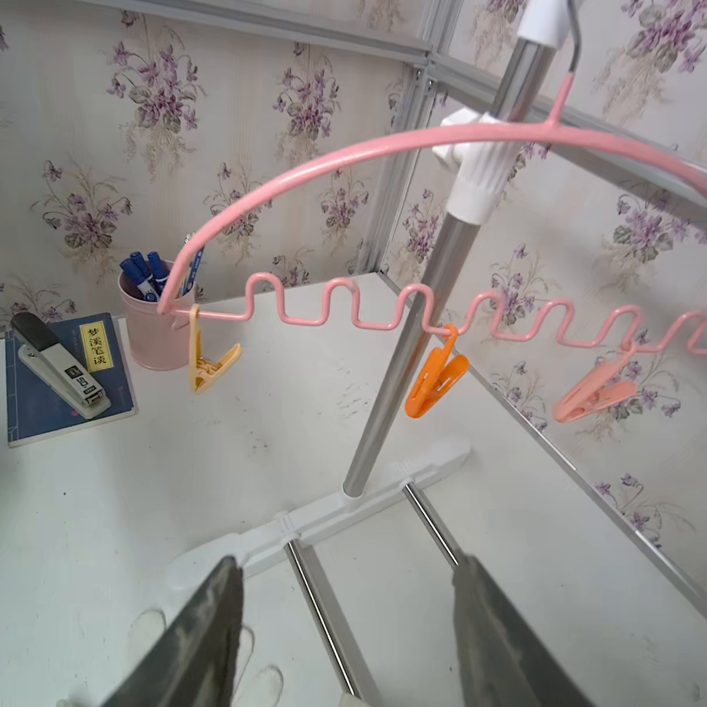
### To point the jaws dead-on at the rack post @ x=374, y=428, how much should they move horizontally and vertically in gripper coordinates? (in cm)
right by 2.8, then down by 13.7

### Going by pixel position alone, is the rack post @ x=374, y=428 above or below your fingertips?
above

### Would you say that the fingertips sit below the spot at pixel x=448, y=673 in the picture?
no

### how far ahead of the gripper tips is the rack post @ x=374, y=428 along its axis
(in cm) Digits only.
23.8

